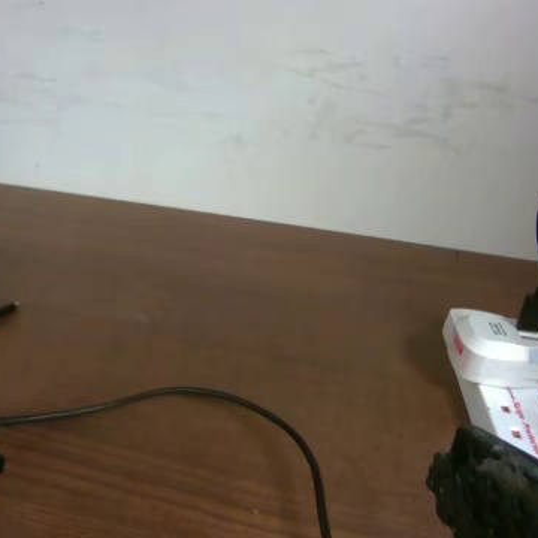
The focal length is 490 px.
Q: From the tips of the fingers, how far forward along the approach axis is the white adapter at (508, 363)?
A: The axial distance from the jaws to the white adapter at (508, 363) is 20.4 centimeters.
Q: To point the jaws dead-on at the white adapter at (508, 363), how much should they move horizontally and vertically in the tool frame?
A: The in-plane displacement from the gripper axis to the white adapter at (508, 363) amounts to 19.7 centimeters right and 12.7 centimeters down.
